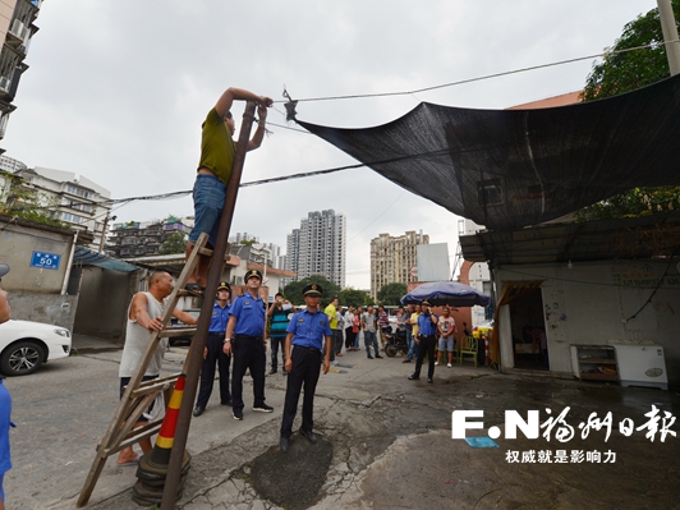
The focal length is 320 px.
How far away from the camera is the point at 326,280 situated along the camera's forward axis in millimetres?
58041

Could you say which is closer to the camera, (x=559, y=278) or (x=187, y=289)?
(x=187, y=289)

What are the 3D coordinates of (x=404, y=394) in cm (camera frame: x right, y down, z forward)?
(123, 267, 612)

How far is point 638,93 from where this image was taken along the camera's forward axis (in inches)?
125

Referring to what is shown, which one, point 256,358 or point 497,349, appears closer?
point 256,358

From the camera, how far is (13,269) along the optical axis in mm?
7931

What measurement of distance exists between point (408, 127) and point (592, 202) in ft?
12.7

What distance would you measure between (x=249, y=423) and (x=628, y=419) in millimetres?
5833

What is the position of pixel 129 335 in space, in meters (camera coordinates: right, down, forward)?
(-2.00, 0.76, 2.91)

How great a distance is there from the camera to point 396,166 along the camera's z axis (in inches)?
188

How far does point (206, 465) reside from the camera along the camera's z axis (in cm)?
297

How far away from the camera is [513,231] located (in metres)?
7.59

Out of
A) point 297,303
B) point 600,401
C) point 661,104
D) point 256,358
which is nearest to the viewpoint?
point 661,104

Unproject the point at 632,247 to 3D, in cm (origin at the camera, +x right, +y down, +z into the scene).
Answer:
(697, -19, 783)

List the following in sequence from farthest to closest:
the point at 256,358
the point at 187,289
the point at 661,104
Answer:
the point at 256,358 > the point at 661,104 > the point at 187,289

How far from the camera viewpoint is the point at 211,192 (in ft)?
7.96

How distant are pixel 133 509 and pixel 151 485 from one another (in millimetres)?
198

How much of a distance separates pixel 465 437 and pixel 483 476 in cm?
96

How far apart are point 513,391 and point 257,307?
19.2 feet

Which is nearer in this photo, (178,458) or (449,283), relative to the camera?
(178,458)

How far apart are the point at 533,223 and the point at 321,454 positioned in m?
5.61

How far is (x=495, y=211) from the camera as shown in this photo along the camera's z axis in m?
5.89

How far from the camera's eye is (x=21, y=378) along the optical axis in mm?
5804
